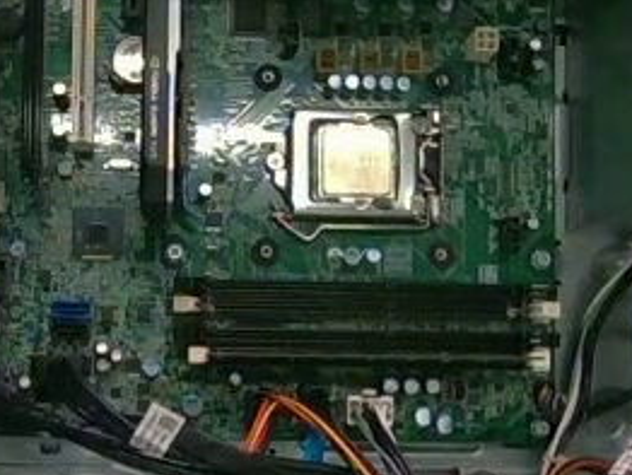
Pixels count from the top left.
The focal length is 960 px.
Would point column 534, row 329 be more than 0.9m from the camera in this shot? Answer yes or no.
no
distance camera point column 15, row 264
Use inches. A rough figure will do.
15in
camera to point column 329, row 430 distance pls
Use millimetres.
363mm
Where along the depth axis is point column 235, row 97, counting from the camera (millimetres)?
423mm
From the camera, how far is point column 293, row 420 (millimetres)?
380mm
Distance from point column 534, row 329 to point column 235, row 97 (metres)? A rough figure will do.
0.16m
